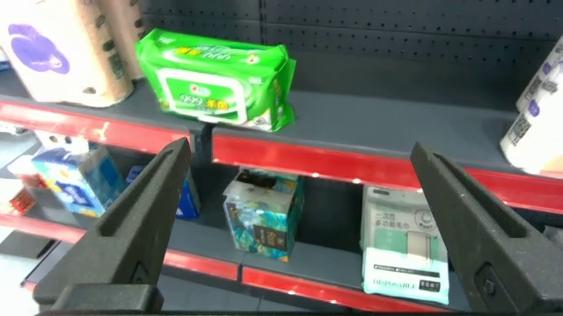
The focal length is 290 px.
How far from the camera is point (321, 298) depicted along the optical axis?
0.647 m

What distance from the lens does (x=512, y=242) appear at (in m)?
0.080

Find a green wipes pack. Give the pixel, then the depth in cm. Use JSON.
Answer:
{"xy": [215, 79], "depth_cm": 34.8}

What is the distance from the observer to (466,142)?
385 mm

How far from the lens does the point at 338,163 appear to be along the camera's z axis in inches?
14.86

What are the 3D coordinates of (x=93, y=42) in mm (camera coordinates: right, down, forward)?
(-256, -165, 403)

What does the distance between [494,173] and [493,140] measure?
0.068 meters

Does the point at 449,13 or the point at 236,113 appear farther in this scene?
the point at 449,13

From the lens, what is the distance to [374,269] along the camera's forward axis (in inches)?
24.56

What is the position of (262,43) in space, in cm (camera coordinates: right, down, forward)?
(-3.6, -25.2, 62.1)

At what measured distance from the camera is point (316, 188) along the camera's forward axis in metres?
0.849

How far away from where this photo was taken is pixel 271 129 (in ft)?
1.309

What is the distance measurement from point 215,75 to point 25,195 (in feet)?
2.979

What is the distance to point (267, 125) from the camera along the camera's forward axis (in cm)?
39.4

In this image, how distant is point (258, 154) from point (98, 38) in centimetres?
27.6

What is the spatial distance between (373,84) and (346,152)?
0.634ft

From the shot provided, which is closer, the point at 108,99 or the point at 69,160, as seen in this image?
the point at 108,99

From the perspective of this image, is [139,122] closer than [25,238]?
Yes
